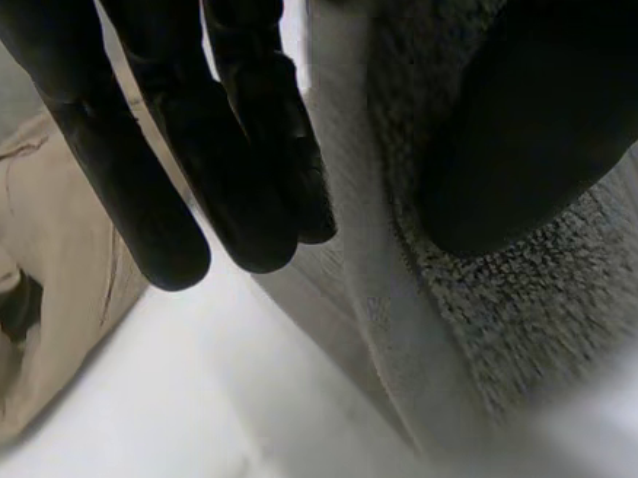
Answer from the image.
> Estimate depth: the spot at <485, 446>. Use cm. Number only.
17.8
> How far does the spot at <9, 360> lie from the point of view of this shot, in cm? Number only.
32.8
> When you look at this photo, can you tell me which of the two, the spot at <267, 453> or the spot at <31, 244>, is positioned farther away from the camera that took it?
spot at <31, 244>
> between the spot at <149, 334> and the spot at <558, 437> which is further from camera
spot at <149, 334>
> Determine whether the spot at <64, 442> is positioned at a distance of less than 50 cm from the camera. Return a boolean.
True
